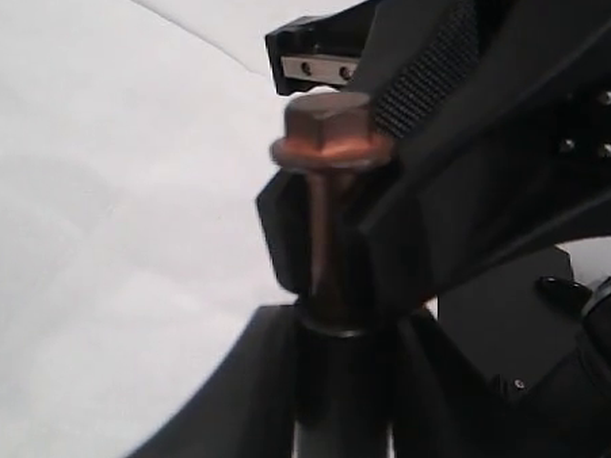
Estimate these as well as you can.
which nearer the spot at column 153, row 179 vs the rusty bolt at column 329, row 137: The rusty bolt at column 329, row 137.
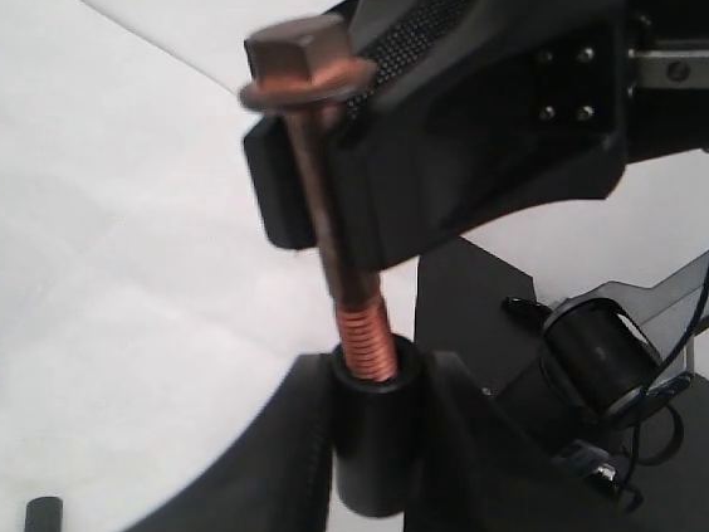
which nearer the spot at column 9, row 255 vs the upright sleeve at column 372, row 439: The upright sleeve at column 372, row 439.
